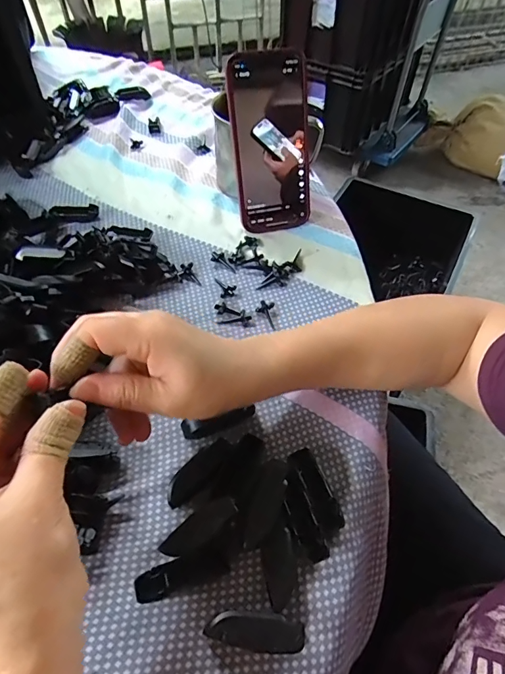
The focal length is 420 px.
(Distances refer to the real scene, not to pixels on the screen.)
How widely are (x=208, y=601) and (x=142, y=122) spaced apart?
0.595 meters

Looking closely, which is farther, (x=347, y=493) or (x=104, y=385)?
(x=347, y=493)

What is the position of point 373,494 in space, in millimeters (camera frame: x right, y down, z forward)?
(86, 112, 297)

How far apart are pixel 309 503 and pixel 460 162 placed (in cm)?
223.3

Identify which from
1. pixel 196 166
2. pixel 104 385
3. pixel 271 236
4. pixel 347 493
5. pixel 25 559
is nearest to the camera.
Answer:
pixel 25 559

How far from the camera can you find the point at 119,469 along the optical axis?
0.984 ft

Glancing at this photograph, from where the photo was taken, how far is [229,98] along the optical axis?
39.5cm

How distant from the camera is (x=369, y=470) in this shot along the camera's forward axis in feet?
0.983

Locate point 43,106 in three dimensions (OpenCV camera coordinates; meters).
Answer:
(-0.283, -0.311, 0.566)

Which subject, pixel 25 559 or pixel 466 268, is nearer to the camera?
pixel 25 559

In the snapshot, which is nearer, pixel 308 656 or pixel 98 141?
pixel 308 656

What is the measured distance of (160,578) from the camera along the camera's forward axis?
25.0 centimetres

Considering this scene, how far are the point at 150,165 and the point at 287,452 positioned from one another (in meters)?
0.405

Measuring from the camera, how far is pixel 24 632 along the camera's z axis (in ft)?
0.537

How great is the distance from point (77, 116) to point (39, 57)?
0.268 m

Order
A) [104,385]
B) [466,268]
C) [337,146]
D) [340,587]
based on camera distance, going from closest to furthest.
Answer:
[104,385] → [340,587] → [466,268] → [337,146]

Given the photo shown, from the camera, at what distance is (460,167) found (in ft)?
6.733

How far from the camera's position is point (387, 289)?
1.367 meters

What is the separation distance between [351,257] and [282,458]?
229 mm

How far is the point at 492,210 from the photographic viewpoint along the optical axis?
6.010 ft

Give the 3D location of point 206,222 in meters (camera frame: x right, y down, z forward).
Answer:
(-0.051, -0.124, 0.455)

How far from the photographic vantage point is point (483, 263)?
1623 mm

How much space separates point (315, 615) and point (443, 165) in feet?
7.443
